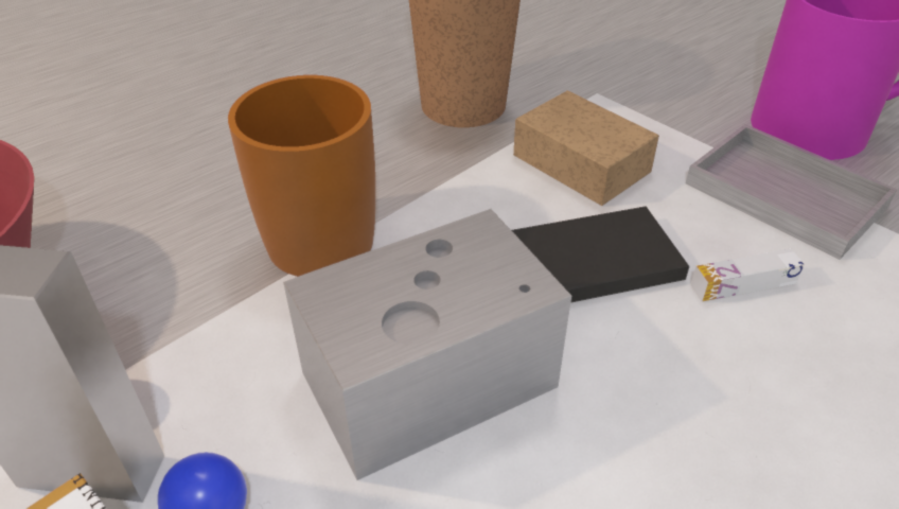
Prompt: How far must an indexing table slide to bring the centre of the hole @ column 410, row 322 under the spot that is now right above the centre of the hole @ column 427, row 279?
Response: roughly 3.0 centimeters

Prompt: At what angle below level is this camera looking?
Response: roughly 43 degrees

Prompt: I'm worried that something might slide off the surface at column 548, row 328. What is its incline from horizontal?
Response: roughly 90 degrees

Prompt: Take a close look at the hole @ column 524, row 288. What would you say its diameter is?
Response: roughly 0.6 centimeters

